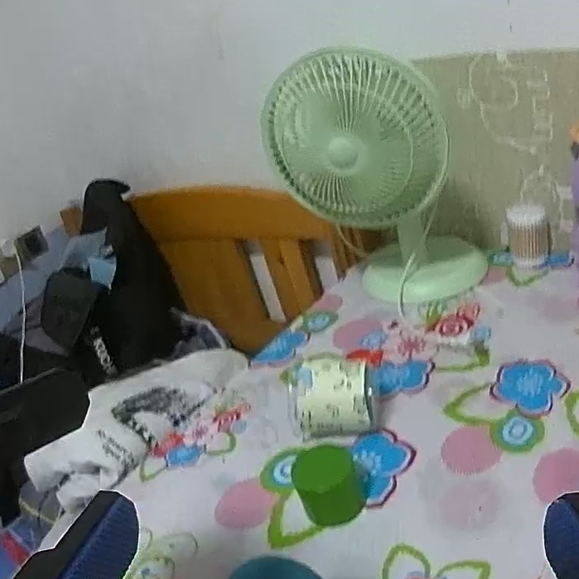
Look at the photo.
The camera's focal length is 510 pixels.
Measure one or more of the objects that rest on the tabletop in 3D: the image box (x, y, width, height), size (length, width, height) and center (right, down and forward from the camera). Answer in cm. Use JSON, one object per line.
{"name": "green cylinder", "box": [292, 444, 72, 83], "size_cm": [4.8, 4.5, 4.5], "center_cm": [3.0, 15.4, 37.5]}

